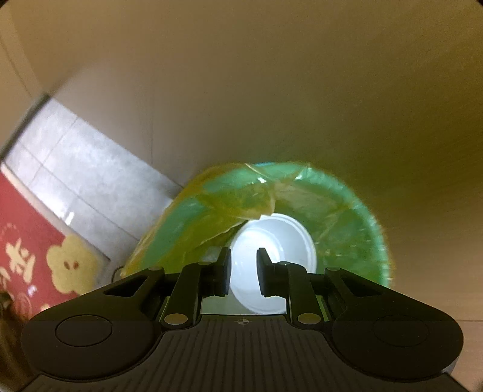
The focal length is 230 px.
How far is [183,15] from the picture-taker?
0.15 meters

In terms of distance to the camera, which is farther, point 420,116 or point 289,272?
point 420,116

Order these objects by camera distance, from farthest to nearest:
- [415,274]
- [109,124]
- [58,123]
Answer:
[58,123] → [109,124] → [415,274]

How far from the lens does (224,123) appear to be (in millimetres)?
290

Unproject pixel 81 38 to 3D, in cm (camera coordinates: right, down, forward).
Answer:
(-26.0, -25.7, 22.1)

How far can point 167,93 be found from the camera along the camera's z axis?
281 millimetres

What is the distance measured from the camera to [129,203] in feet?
2.03

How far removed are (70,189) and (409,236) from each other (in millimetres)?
845

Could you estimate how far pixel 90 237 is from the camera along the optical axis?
557 millimetres

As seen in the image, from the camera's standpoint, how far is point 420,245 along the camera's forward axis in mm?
287

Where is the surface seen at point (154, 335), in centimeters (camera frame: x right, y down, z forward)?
(-2.5, 3.9, 5.1)

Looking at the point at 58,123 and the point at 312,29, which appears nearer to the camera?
the point at 312,29

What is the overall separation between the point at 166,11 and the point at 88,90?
1.090 ft

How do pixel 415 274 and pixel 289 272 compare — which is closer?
pixel 289 272

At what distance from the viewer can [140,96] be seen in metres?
0.31

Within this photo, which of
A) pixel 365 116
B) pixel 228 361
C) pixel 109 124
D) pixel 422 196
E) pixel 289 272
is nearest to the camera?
pixel 228 361

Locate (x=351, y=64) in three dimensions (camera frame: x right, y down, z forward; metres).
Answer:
(0.084, -0.104, 0.138)

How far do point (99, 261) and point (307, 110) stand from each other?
669 millimetres

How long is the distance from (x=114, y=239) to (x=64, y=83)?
46.8 cm

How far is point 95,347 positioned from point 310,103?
0.757 feet

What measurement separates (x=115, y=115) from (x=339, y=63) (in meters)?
0.45

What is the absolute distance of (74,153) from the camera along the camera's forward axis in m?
0.56

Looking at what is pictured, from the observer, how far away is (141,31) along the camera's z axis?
0.609 ft
